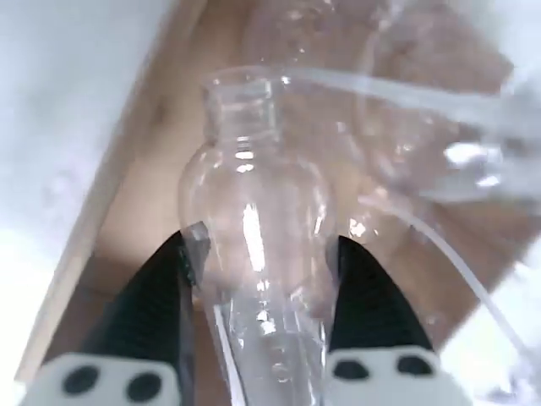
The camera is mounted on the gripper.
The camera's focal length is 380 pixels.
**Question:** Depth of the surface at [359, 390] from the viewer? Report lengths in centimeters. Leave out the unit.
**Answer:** 7.5

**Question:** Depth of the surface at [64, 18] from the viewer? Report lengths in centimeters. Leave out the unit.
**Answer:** 11.9

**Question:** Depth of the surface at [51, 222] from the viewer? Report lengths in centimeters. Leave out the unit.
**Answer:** 14.6

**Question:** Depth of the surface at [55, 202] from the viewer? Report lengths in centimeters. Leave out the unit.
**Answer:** 14.3

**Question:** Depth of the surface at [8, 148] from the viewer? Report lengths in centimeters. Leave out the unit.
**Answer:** 13.0

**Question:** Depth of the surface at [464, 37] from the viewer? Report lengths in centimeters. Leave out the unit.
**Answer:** 16.1

